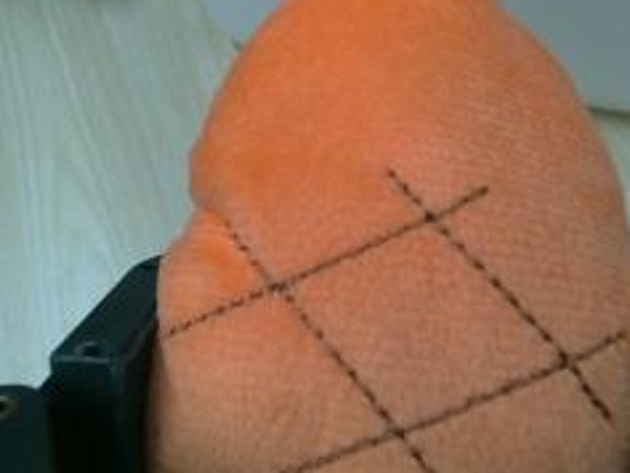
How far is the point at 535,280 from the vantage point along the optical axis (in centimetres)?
6.8

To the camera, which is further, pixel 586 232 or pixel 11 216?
pixel 11 216

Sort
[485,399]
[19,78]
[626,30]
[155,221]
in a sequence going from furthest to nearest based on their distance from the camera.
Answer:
[19,78] > [155,221] > [626,30] > [485,399]

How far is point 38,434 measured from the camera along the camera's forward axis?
61 millimetres

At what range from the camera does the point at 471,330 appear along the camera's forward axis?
66mm

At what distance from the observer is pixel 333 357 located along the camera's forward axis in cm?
6.6

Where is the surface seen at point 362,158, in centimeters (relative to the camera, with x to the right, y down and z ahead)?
(0.6, -0.9, 7.0)

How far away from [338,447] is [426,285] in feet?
0.069

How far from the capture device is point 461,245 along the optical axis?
68 mm

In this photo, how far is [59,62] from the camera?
11.17 inches

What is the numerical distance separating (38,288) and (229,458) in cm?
19.0

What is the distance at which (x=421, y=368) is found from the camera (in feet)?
0.214

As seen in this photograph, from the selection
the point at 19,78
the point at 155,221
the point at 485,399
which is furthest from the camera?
the point at 19,78

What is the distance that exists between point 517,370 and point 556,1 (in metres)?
0.180

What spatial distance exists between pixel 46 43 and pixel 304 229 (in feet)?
0.898

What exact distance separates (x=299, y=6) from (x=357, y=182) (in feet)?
0.097

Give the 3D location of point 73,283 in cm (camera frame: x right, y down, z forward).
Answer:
(-9.5, 1.8, 22.8)

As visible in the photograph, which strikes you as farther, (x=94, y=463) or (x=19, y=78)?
(x=19, y=78)

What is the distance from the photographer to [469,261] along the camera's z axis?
6.7cm

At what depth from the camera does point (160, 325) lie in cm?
7.5

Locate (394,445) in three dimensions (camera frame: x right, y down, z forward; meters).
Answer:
(0.009, 0.023, 0.064)

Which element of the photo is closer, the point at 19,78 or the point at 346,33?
the point at 346,33
